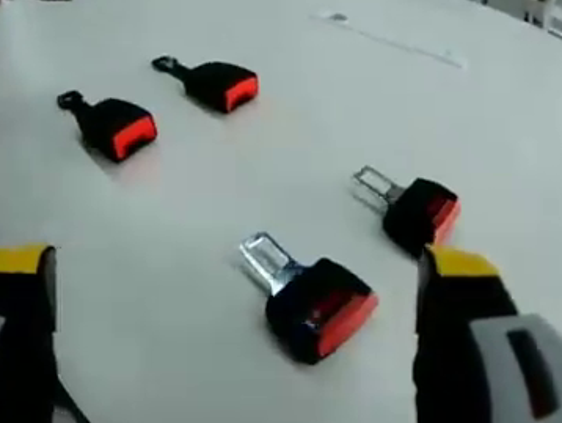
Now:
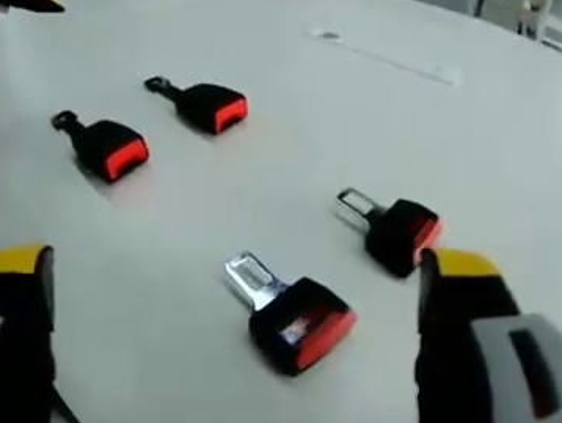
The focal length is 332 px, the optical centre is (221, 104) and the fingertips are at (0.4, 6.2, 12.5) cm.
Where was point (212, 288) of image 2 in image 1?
[226, 271]
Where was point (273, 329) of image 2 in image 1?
[291, 314]
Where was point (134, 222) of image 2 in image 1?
[143, 202]
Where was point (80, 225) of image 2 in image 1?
[87, 207]
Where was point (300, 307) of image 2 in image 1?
[319, 290]
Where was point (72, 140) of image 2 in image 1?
[78, 120]
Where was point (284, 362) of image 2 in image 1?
[303, 349]
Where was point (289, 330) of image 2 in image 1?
[308, 315]
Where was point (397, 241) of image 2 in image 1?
[416, 222]
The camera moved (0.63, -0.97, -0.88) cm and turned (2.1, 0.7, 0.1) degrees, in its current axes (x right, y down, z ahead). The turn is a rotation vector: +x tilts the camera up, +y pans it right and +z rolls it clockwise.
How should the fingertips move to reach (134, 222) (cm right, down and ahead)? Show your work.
Same point in image 1: (143, 202)
Lens distortion: small
Corrected for the turn = (143, 202) rotated by (-2.1, -0.7, -0.1) degrees = (138, 216)
Disparity in y = 216 - 222 = -6 px, too small to triangulate
Depth by eye ≈ 24.4 cm
Right of the camera ≈ -6.9 cm
Down from the camera ≈ 9.3 cm
From the fingertips = (right, down, depth) - fingertips = (-6.9, 9.3, 24.4) - (0.4, 6.2, 12.5) = (-7.3, 3.1, 11.9) cm
Between the fingers? no
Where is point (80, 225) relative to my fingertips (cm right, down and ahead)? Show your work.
Same point in image 1: (87, 207)
Lens distortion: too large to triangulate
Depth by eye ≈ 23.8 cm
Right of the camera ≈ -11.4 cm
Down from the camera ≈ 9.8 cm
From the fingertips = (right, down, depth) - fingertips = (-11.4, 9.8, 23.8) - (0.4, 6.2, 12.5) = (-11.8, 3.6, 11.3) cm
Between the fingers? no
